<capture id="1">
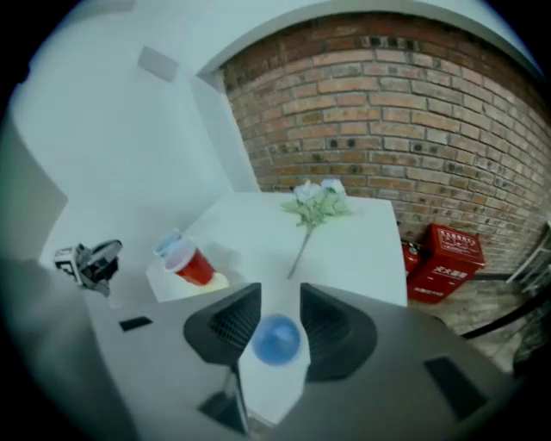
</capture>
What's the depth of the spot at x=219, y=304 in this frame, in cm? 6.4
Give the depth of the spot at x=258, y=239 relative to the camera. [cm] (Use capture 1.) 39.0
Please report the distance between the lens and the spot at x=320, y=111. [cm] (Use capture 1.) 44.3
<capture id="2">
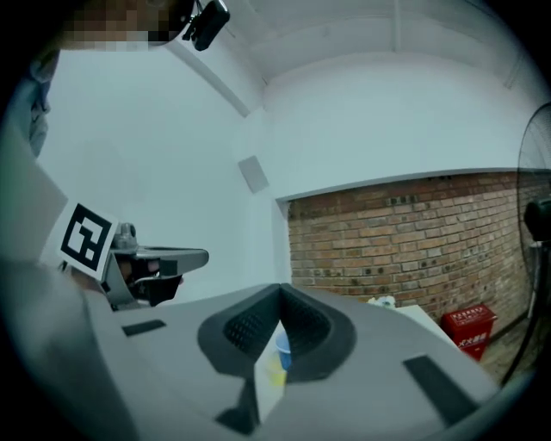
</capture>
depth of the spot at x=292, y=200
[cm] 97.9
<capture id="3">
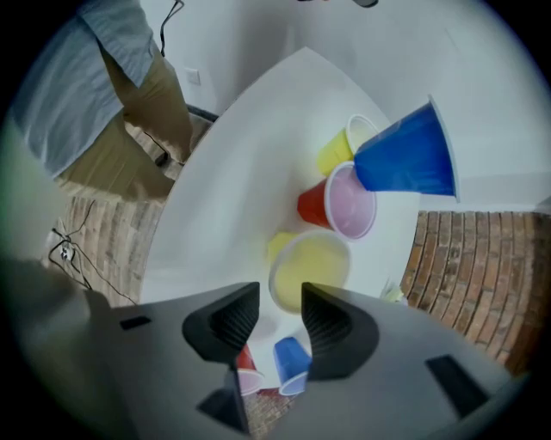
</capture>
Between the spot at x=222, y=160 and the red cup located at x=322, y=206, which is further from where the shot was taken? spot at x=222, y=160
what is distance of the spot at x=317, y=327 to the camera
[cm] 7.3
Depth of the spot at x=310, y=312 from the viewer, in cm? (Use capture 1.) 9.4
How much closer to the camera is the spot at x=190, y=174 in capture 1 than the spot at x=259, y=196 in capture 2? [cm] 24.8
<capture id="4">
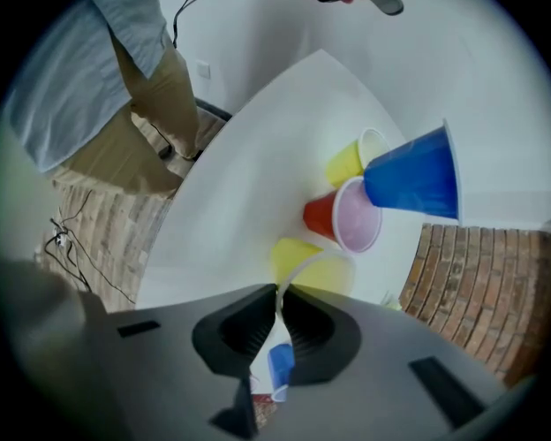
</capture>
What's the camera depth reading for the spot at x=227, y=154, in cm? 14.0
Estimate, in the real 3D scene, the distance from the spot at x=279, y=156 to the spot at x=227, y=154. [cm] 6.2
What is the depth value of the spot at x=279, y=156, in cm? 15.8
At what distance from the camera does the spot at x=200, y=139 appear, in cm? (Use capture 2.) 55.2
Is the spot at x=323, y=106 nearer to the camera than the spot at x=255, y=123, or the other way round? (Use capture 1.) spot at x=323, y=106
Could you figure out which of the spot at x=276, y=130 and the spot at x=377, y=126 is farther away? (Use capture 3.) spot at x=377, y=126
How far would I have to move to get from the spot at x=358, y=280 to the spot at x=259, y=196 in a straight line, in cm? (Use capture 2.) 83.9
